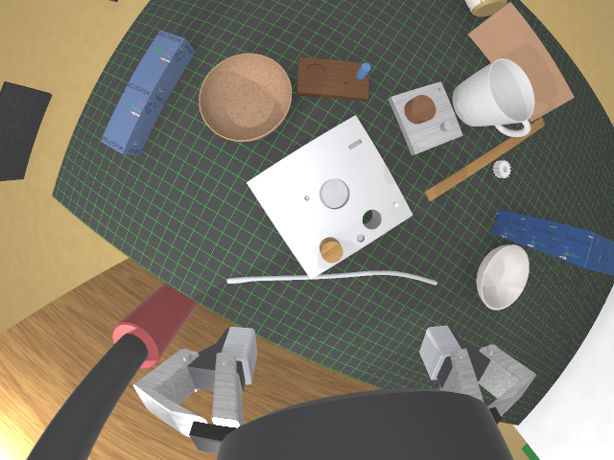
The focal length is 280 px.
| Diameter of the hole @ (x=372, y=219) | 2.3 centimetres |
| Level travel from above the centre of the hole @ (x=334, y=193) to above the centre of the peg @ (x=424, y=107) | 15.4 centimetres |
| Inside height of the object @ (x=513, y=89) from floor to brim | 9.2 centimetres |
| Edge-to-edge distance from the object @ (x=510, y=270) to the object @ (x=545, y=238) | 0.5 centimetres |
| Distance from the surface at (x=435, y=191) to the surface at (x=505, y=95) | 17.9 centimetres |
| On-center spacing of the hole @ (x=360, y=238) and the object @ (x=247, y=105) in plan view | 21.0 centimetres |
